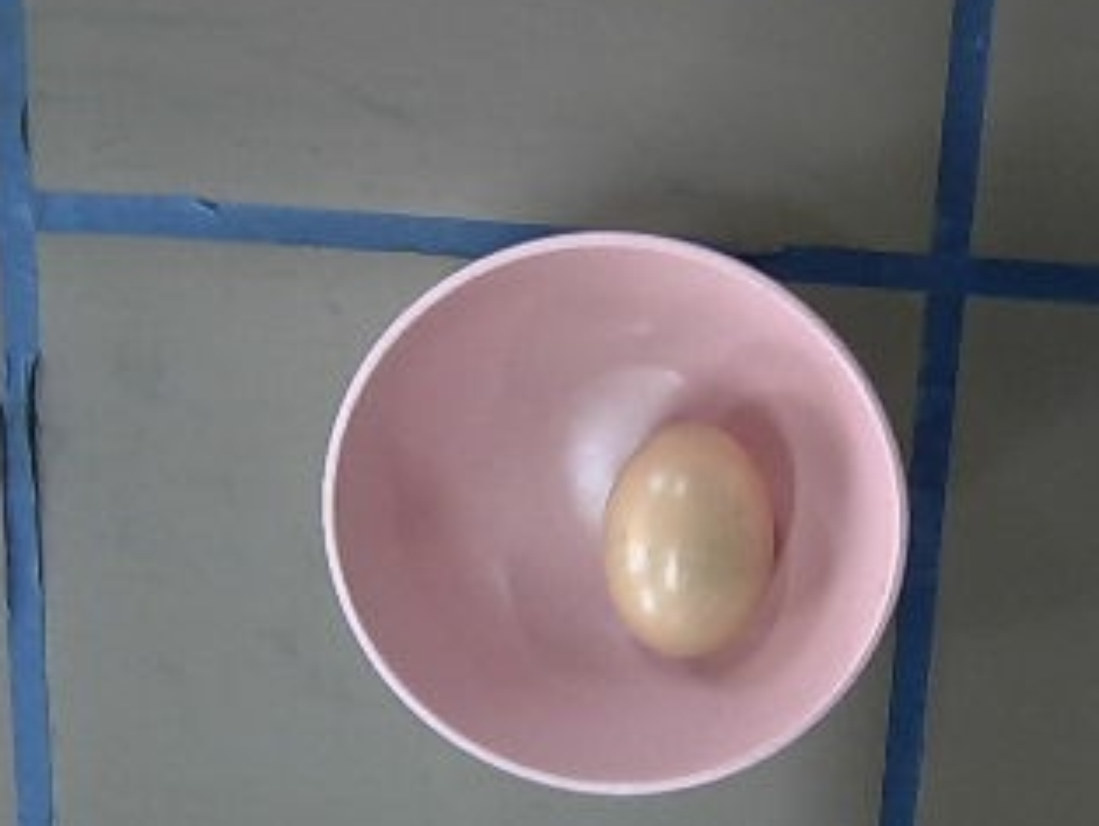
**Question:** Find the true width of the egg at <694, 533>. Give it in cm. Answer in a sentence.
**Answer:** For the egg at <694, 533>, the width is 4.2cm.

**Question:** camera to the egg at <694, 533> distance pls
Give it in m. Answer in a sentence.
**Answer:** The distance between the lens and the egg at <694, 533> is 0.397m.

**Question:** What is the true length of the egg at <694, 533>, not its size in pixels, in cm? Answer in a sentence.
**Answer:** Measured along its longest side, the egg at <694, 533> is about 6.0cm.

